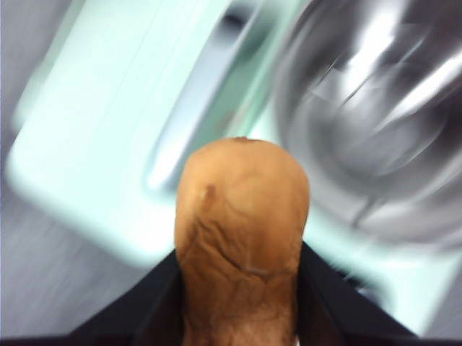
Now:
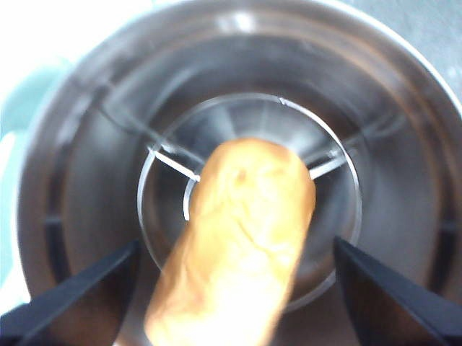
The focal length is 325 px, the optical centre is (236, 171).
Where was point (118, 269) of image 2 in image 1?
on the gripper
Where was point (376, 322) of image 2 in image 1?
on the gripper
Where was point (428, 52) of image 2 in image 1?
out of view
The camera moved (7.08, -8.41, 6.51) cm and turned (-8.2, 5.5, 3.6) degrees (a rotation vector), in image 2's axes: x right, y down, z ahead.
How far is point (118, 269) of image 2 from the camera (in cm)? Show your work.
Same point in image 1: it moves with the camera, so can't triangulate
Depth by eye ≈ 10.2 cm
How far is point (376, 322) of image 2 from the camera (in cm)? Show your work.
Same point in image 1: it moves with the camera, so can't triangulate
Depth by eye ≈ 9.2 cm
